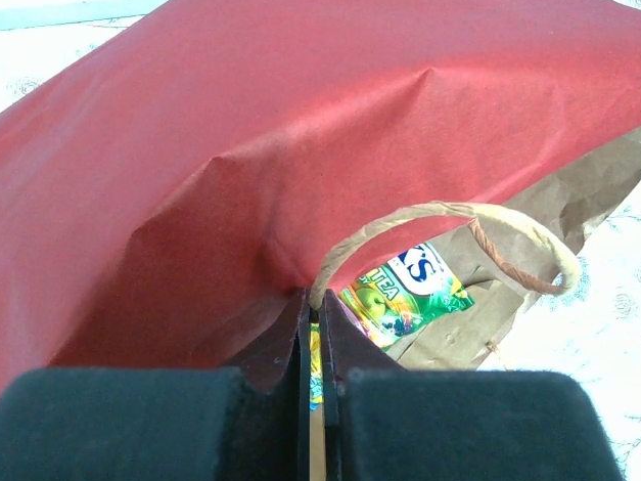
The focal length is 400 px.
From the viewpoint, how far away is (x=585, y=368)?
31.0cm

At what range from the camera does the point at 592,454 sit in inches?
1.18

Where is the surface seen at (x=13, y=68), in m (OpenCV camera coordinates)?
(-0.272, -0.153, 0.354)

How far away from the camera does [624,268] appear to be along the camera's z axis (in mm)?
336

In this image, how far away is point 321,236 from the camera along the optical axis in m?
0.146

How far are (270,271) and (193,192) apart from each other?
0.039 metres

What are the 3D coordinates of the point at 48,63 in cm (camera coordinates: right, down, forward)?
(-24.3, -15.7, 35.6)

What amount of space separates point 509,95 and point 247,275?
11.3 centimetres

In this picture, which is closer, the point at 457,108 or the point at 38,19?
the point at 457,108

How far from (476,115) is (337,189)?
57 millimetres

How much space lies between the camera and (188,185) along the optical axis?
123 mm

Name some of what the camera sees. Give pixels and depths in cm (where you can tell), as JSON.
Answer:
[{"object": "green-yellow snack packet", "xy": [403, 293], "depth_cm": 27.2}, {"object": "cord handle", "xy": [444, 210]}]

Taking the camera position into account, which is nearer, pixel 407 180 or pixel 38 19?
pixel 407 180

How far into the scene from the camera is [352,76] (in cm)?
13.7

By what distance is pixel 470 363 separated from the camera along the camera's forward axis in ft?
0.991

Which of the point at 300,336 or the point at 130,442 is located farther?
the point at 300,336

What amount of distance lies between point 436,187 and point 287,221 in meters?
0.057

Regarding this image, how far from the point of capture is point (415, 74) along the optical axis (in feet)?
0.440
